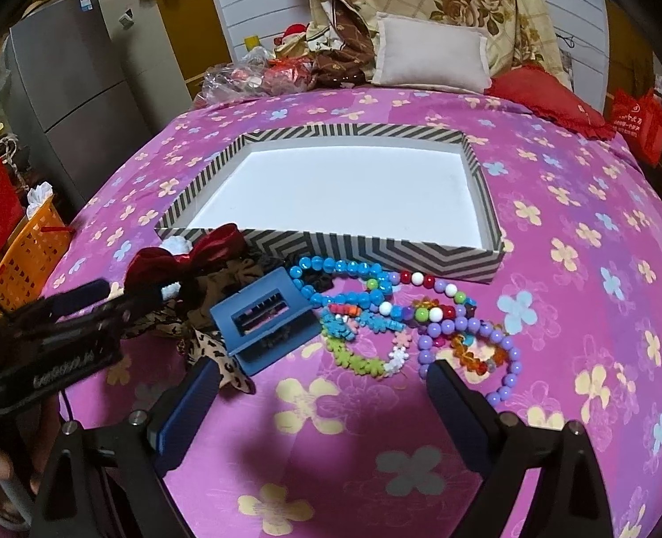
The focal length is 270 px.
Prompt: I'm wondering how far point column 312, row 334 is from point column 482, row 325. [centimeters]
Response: Close to 11.6 centimeters.

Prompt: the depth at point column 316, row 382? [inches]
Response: About 6.5 inches from the camera.

